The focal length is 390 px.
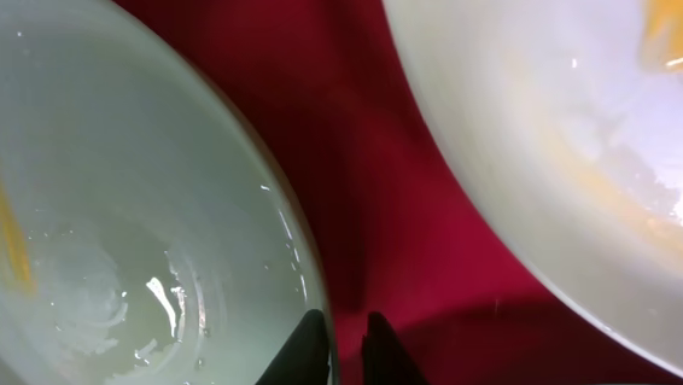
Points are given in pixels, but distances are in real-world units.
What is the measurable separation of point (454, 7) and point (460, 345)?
0.271 feet

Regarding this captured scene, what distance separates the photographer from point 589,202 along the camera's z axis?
0.076 meters

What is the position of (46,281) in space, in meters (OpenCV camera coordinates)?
(-0.104, 0.031, 0.137)

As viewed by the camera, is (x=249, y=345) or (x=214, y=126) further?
(x=249, y=345)

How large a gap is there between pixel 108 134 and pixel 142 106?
0.016 m

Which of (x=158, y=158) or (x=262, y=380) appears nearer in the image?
(x=262, y=380)

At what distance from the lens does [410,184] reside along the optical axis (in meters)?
0.096

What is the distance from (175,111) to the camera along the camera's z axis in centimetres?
10.2

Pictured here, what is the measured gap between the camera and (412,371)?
0.064 m

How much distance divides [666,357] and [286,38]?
9.9cm

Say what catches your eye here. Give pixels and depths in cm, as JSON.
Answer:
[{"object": "red tray", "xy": [360, 152], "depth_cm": 9.6}]

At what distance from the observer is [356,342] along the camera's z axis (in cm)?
11.3

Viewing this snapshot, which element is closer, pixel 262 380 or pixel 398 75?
pixel 262 380

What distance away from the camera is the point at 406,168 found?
0.311ft

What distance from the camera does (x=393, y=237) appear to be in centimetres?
10.0

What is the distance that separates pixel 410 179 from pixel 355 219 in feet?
0.058

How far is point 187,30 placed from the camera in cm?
9.6

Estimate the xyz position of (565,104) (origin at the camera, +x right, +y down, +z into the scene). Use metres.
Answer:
(0.042, -0.016, 0.072)
